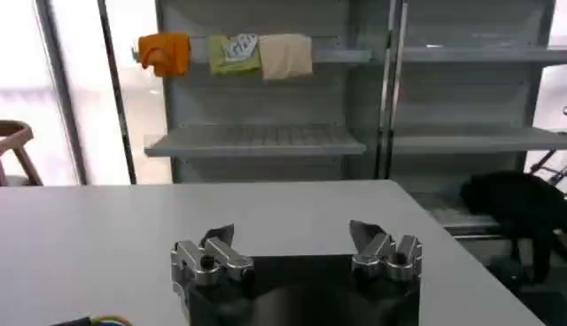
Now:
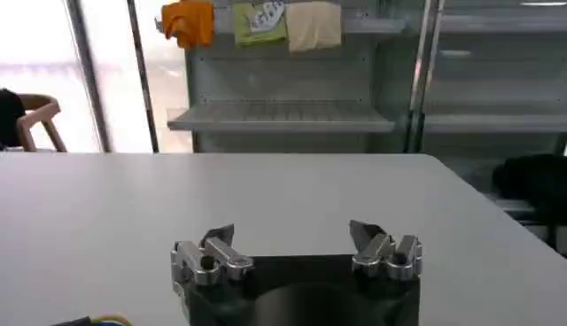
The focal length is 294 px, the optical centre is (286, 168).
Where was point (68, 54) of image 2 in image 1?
[43, 80]
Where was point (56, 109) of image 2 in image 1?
[29, 135]
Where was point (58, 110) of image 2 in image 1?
[31, 136]
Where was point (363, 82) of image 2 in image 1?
[337, 106]
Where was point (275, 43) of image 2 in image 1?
[249, 73]
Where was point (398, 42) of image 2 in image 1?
[366, 70]
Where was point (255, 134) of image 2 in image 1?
[233, 157]
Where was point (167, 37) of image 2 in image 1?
[144, 67]
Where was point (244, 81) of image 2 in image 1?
[222, 107]
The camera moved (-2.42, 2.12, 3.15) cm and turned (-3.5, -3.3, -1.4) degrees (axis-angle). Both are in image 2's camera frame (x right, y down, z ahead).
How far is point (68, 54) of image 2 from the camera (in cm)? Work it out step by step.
Same point in image 1: (43, 80)
Lens distortion: small
With the camera's turn undone = (43, 80) rotated by (3.5, 3.3, 1.4) degrees = (68, 59)
Disparity in y = 59 - 54 = 5 px, too small to triangulate
Depth: about 173.0 cm
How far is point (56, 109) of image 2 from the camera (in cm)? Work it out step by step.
Same point in image 1: (29, 135)
Lens distortion: small
With the camera's turn undone = (29, 135) rotated by (3.5, 3.3, 1.4) degrees = (56, 113)
Disparity in y = 113 - 109 = 4 px, too small to triangulate
Depth: about 154.1 cm
